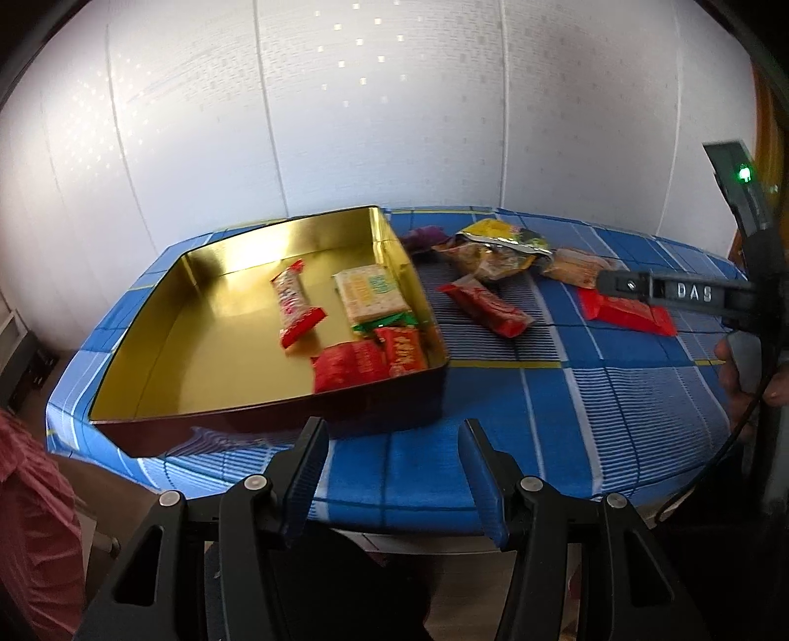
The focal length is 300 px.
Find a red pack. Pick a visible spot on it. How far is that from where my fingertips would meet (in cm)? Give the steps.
Where the fingertips would meet: pixel (391, 423), depth ≈ 13.1 cm
Red pack: pixel (351, 364), depth ≈ 18.0 cm
Ahead = object depth - fingertip depth = 18.0 - 13.1 = 4.9 cm
Right of the fingertips ≈ -2.4 cm
Down from the fingertips ≈ -2.3 cm
Distance = √(ahead² + right² + down²) = √(4.9² + (-2.4)² + (-2.3)²) = 5.9 cm
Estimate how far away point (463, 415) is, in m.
0.191
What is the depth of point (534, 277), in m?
0.303
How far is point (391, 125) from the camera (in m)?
0.392
